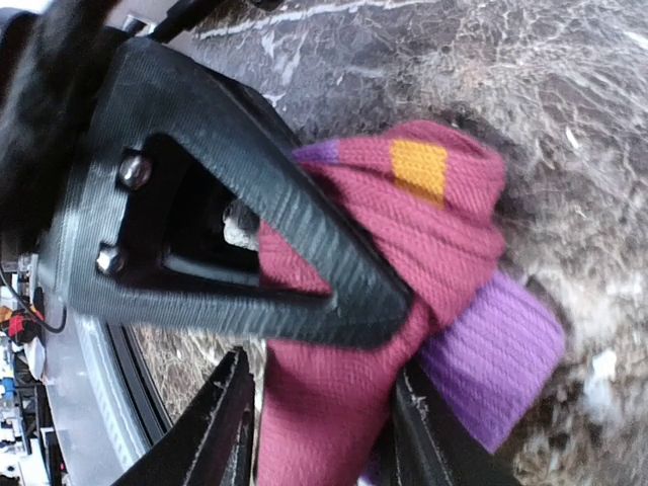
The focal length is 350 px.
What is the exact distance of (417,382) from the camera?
62 millimetres

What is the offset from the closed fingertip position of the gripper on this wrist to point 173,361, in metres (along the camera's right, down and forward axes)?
(-0.080, 0.036, 0.095)

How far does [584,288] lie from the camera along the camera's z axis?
0.216ft

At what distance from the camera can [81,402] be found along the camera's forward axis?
0.306 meters

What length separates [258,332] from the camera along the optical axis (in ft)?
0.216

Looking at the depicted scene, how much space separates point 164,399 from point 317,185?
0.178 meters

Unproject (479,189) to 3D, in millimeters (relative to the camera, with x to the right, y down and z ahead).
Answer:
(33, -11, 63)

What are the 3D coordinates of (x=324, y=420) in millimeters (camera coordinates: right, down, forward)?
(2, 39, 70)

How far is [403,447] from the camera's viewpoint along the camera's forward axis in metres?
0.062

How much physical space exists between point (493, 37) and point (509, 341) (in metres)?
0.088

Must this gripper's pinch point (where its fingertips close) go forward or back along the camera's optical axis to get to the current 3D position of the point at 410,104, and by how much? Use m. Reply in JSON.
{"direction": "forward", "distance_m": 0.022}

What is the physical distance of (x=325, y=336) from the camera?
0.065 meters

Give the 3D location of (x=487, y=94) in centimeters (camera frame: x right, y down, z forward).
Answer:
(5.0, -4.3, 8.6)

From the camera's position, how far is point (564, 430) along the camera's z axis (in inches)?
2.47

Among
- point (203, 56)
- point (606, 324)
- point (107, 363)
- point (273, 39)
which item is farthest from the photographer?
point (107, 363)

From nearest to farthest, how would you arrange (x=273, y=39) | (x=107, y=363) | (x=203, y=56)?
(x=273, y=39), (x=203, y=56), (x=107, y=363)

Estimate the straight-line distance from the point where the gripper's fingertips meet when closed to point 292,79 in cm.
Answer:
11.7

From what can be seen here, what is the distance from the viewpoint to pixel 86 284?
0.203ft

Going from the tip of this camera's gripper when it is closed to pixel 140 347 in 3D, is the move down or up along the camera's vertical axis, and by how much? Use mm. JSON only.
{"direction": "down", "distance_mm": 40}

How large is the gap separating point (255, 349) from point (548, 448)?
0.109 m

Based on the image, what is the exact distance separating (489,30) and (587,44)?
32 mm

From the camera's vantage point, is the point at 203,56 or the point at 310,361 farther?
the point at 203,56

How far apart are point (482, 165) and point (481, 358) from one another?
0.138ft

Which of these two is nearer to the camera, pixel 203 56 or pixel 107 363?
pixel 203 56

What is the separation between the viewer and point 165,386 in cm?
18.2

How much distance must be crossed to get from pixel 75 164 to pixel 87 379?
0.332 m

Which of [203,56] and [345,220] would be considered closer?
[345,220]
